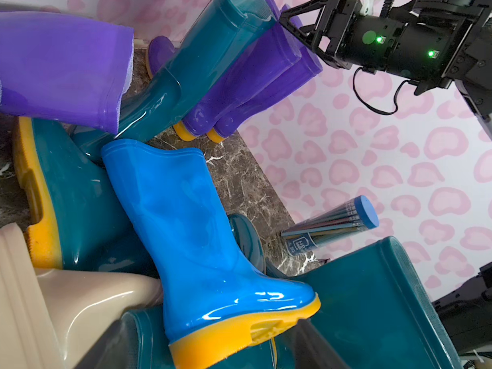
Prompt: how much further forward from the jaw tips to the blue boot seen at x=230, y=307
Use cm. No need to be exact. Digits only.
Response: 12

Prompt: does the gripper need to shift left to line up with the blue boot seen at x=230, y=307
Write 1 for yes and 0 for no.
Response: 0

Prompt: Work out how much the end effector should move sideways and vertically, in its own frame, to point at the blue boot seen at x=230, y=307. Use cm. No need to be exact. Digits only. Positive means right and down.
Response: (2, 14)

